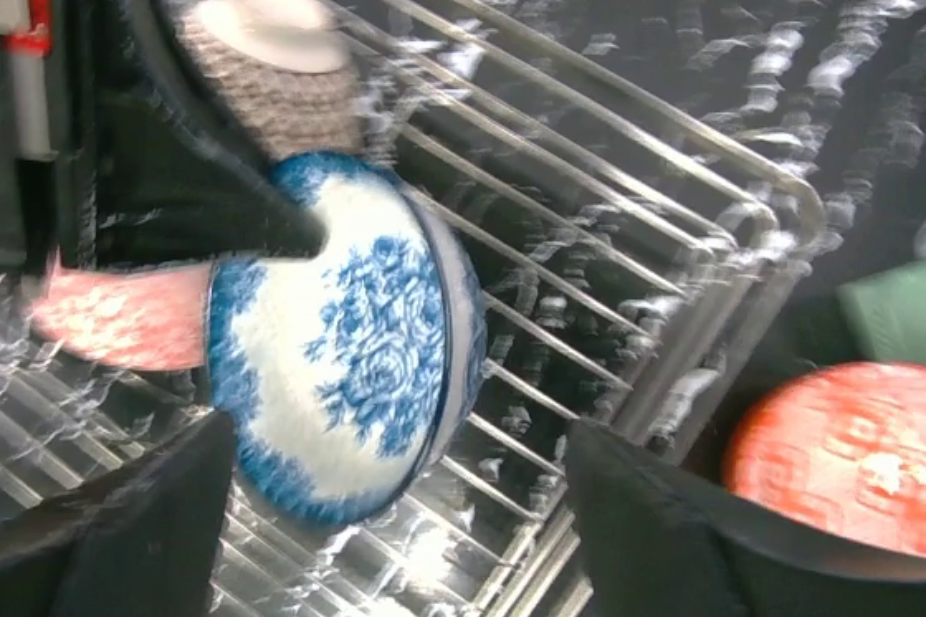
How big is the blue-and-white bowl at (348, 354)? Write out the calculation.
True span: about 11.4 cm
Opposite edges: (255, 484), (422, 206)
Span in the image = sqrt((422 - 255)^2 + (484 - 206)^2) = 324 px
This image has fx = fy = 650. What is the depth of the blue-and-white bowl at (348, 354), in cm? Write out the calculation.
Depth = focal length * true span / span in the image = 650 * 11.4 / 324 = 22.9 cm
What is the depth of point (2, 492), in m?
0.431
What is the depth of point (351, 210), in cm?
21.6
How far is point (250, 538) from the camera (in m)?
0.405
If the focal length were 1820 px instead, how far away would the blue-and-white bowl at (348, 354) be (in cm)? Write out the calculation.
Depth = focal length * true span / span in the image = 1820 * 11.4 / 324 = 64.0 cm
